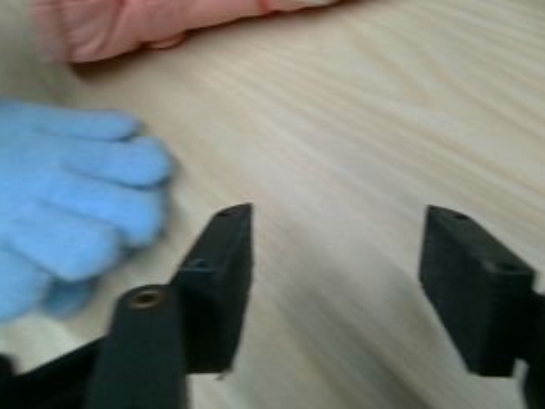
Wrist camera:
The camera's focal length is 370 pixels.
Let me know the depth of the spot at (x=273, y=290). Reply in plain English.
That's 12.4 cm.

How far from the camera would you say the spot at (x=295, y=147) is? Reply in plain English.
Maybe 15.1 cm.

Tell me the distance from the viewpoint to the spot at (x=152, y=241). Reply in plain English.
Close to 14.0 cm.

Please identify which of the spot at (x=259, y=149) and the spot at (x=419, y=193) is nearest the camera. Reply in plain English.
Closer: the spot at (x=419, y=193)

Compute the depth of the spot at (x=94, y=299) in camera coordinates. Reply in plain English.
Roughly 13.4 cm.

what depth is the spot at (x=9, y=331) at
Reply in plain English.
13.3 cm.

